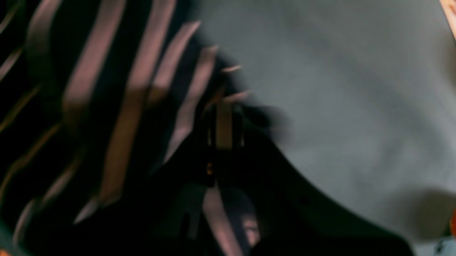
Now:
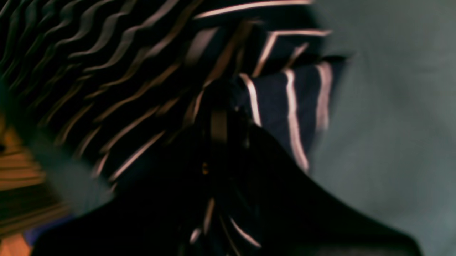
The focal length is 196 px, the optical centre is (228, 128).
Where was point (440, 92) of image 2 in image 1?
[346, 14]
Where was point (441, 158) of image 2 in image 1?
[350, 86]
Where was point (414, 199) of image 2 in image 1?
[329, 134]
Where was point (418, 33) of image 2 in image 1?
out of view
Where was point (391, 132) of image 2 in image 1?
[300, 67]
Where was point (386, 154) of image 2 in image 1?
[298, 91]
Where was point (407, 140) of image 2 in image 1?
[317, 73]
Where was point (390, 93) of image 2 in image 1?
[296, 20]
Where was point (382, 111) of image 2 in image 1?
[289, 44]
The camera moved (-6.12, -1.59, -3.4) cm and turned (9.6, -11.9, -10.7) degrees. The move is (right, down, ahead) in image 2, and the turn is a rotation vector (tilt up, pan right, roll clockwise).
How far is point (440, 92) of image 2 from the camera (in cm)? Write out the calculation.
Same point in image 1: (346, 14)
Lens distortion: small
With the camera's turn undone = (346, 14) rotated by (-9.6, 11.9, 10.7) degrees = (417, 68)
Parallax in y = 68 - 92 = -24 px
Pixels from centre = 68 - 128 = -60 px
Depth = (focal length × move down - pixels from centre × move ahead) / parallax = (196 × (-1.59) - (-60) × (-3.4)) / (-24) = (-311.64 - 204) / (-24) = -515.64 / (-24) = 21.5 cm
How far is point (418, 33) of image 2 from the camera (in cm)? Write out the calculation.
Same point in image 1: out of view, so can't triangulate
Depth by eye ≈ 21.6 cm
